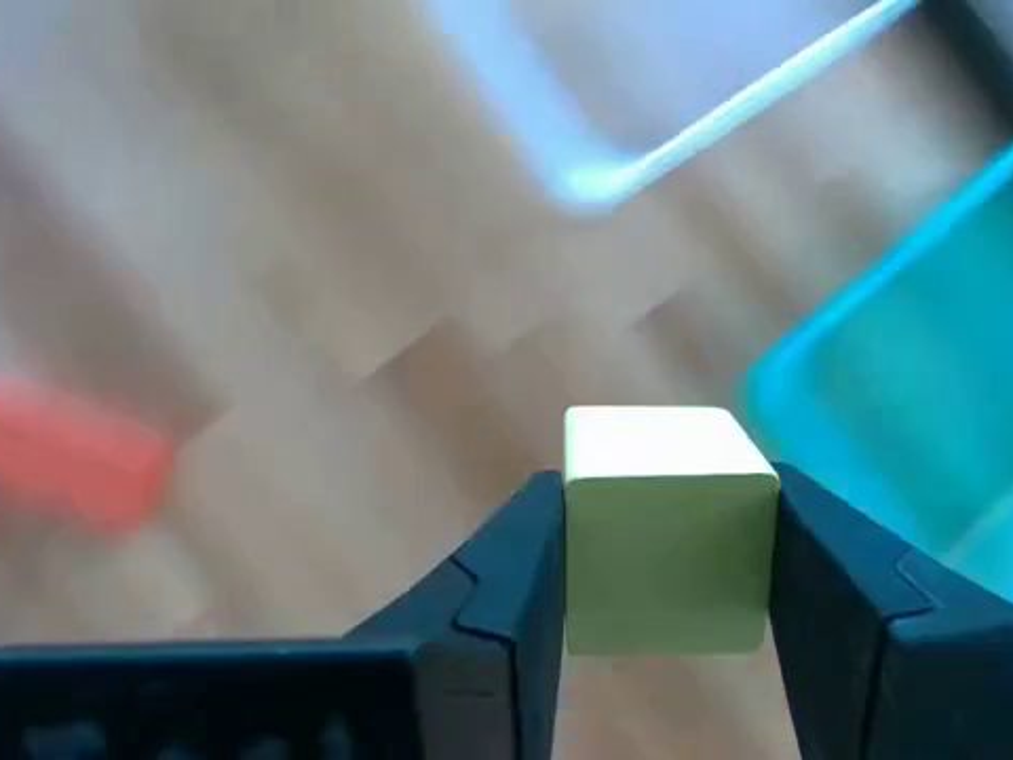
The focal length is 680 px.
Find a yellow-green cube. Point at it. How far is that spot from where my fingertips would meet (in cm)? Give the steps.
Where the fingertips would meet: pixel (657, 498), depth ≈ 10.9 cm
Yellow-green cube: pixel (667, 524), depth ≈ 8.9 cm
Ahead = object depth - fingertip depth = 8.9 - 10.9 = -2.0 cm
Right of the fingertips ≈ -0.1 cm
Down from the fingertips ≈ 0.0 cm
Total distance = sqrt(ahead^2 + right^2 + down^2) = sqrt((-2.0)^2 + (-0.1)^2 + 0.0^2) = 2.0 cm
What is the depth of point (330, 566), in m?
0.242
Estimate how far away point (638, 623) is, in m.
0.093
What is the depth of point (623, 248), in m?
0.272
